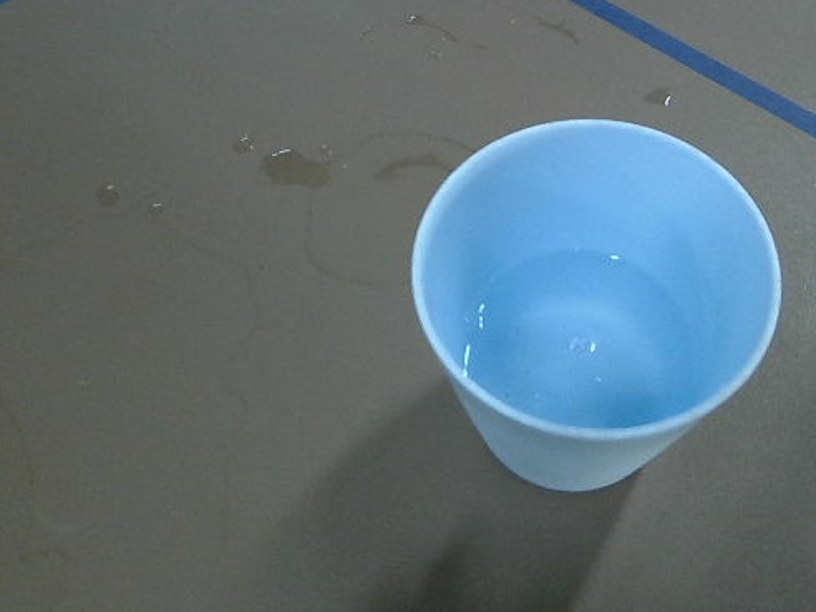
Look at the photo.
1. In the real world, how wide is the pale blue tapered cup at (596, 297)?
Just about 77 mm.
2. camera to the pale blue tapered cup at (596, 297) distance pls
Close to 226 mm.
